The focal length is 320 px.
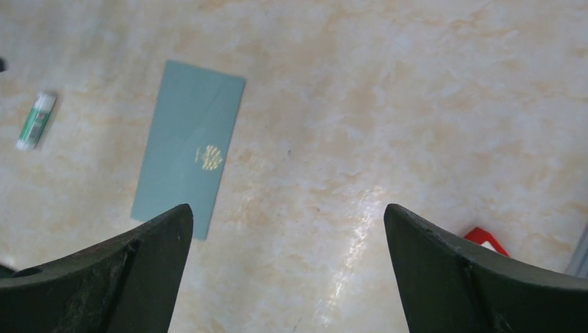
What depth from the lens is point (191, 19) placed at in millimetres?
418

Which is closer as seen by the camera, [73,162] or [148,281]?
[148,281]

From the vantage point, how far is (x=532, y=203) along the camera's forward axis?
1.285 feet

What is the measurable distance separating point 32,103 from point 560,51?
69.3cm

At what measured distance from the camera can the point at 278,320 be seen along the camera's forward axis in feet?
1.407

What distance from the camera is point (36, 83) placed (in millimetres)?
442

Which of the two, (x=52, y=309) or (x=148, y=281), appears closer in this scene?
(x=52, y=309)

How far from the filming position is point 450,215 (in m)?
0.401

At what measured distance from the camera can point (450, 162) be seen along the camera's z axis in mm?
398

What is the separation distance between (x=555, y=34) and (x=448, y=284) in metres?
0.444

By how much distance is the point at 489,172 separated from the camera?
394 millimetres

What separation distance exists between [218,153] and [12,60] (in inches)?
12.65

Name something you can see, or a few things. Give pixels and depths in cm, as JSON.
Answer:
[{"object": "envelope", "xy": [189, 145], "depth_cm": 42.6}]

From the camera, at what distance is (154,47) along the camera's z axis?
424mm

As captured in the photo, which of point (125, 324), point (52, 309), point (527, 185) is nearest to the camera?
point (52, 309)

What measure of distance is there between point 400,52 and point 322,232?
0.250 m

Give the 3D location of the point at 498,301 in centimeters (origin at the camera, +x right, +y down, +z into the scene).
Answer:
(4.3, 2.9, 6.6)

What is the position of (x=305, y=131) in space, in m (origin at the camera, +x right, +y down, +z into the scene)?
(0.015, -0.045, 0.412)
